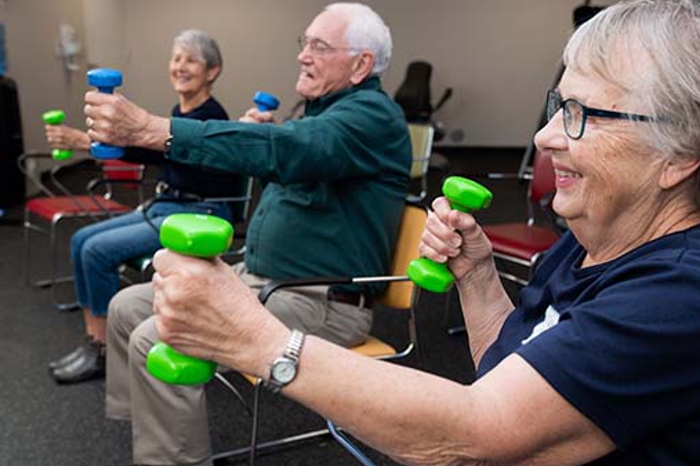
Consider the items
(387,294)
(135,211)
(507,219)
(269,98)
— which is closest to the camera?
(387,294)

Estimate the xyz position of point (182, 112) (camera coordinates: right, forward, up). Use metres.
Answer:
(-0.68, 2.98, 0.49)

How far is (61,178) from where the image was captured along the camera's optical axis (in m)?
6.58

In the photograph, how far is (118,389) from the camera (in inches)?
81.9

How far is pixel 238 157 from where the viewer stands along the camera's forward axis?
1.67 meters

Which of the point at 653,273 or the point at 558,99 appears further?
the point at 558,99

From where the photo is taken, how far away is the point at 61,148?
2600mm

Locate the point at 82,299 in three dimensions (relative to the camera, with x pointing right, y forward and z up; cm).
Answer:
(-105, 284, -26)

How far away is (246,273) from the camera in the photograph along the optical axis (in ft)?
6.89

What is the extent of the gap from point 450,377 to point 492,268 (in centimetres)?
164

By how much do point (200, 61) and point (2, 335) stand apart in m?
1.45

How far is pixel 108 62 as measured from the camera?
822 centimetres

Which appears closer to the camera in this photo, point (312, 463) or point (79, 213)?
point (312, 463)

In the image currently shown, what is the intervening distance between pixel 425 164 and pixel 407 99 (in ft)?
15.0

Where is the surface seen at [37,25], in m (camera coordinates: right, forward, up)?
(-2.82, 6.64, 1.87)

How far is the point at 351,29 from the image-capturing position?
1.99 m

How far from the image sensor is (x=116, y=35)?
8552 millimetres

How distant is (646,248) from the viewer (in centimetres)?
86

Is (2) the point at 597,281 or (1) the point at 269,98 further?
(1) the point at 269,98

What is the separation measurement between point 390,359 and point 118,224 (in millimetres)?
1391

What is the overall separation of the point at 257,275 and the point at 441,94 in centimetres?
775

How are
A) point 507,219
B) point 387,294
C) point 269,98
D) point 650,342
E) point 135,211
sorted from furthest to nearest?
point 507,219 → point 135,211 → point 269,98 → point 387,294 → point 650,342

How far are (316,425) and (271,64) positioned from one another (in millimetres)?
7311
